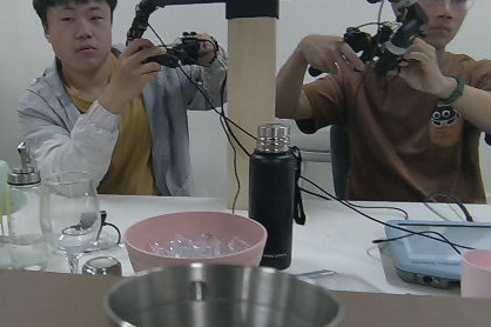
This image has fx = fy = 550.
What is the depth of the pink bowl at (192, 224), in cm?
75.8
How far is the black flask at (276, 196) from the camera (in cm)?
84.3
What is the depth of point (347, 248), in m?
0.925
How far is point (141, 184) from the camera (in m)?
1.400
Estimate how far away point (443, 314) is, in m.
0.492
